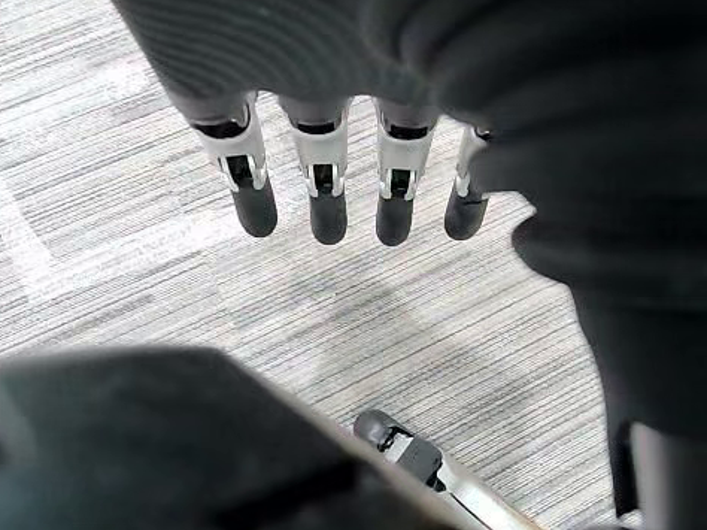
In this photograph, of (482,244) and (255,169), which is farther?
(482,244)

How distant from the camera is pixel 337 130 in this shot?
0.516 feet

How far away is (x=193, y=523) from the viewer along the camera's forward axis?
0.107m

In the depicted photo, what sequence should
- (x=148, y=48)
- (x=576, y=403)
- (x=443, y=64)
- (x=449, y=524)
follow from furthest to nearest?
(x=576, y=403) > (x=449, y=524) > (x=148, y=48) > (x=443, y=64)

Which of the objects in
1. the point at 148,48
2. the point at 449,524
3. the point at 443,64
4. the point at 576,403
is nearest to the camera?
the point at 443,64

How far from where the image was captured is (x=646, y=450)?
0.060 meters

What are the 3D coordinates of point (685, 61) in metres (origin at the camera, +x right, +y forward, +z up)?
(0.031, 0.043, 0.019)

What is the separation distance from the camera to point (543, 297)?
60.3 centimetres

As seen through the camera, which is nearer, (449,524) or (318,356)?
(449,524)

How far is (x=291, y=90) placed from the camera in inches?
3.76

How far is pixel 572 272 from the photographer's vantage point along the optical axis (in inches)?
2.34

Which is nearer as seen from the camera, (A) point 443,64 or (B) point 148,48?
(A) point 443,64

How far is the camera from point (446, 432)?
21.44 inches

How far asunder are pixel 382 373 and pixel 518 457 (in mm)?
200

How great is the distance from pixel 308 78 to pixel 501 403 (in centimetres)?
55.1

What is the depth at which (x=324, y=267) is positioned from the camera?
0.614 metres

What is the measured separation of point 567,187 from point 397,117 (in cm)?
9.4

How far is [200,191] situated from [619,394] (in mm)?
653

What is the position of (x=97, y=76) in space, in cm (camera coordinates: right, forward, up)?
(-37.7, 71.1, 27.3)

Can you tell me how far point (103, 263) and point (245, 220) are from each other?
0.532 meters

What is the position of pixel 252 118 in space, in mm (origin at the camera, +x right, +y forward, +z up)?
(-28, 131, 40)

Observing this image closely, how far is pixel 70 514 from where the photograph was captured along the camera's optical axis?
0.347ft

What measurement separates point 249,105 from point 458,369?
1.671ft
